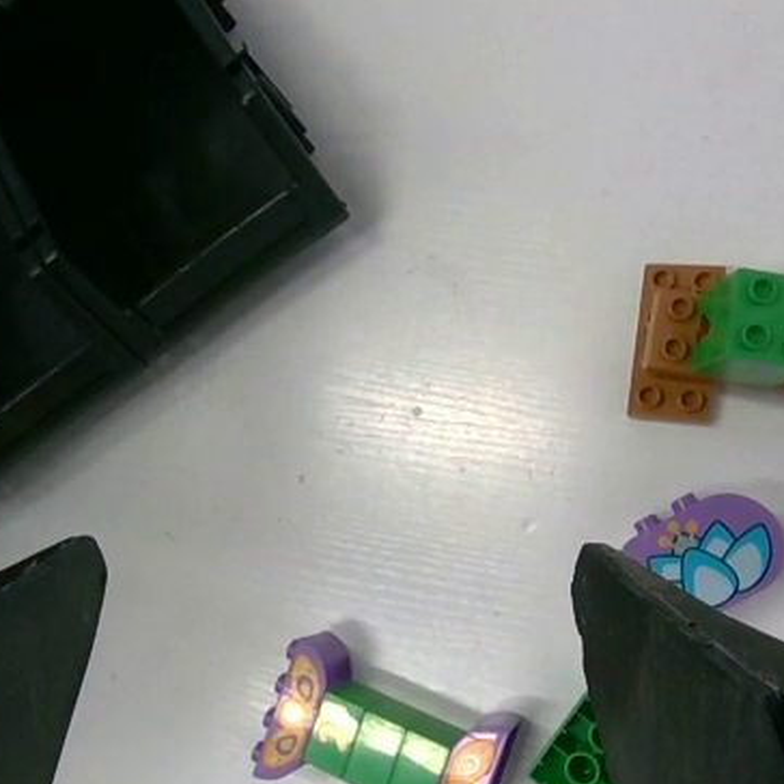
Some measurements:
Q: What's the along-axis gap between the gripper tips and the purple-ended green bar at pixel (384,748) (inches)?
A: 1.9in
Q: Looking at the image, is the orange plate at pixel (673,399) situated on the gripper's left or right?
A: Right
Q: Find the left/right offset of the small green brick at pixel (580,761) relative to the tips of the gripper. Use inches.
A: Right 3.5in
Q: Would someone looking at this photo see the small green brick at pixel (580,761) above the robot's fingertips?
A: No
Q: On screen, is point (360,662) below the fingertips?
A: Yes
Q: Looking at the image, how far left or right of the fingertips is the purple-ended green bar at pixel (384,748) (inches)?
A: Right 0.5in
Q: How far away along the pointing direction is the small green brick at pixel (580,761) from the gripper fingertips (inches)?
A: 1.5in
